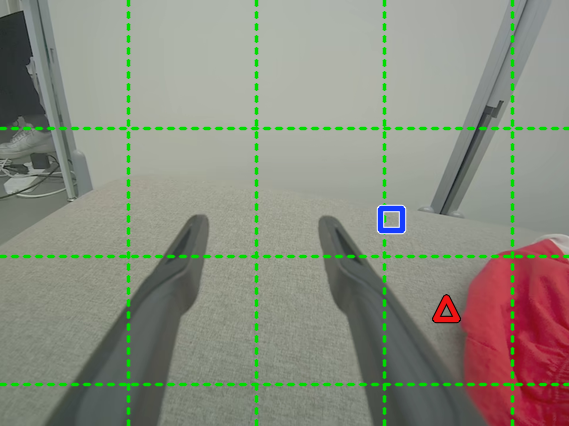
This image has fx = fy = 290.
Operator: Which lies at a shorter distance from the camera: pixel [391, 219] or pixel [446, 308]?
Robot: Pixel [446, 308]
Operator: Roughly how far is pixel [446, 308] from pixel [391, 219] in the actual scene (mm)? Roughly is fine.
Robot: Approx. 162mm
